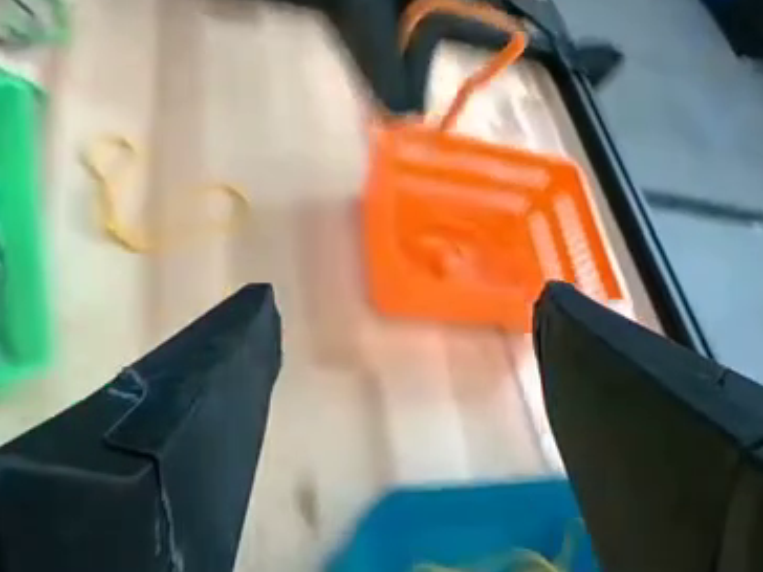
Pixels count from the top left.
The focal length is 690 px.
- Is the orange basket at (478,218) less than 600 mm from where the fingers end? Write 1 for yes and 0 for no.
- 1
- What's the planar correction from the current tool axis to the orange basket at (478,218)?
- Right by 0.075 m, down by 0.121 m.
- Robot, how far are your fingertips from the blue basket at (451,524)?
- Roughly 0.256 m.
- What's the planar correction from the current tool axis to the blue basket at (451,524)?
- Right by 0.036 m, down by 0.202 m.
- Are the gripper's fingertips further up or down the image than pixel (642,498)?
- Up.
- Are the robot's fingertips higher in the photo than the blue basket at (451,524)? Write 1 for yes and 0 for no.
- 1.
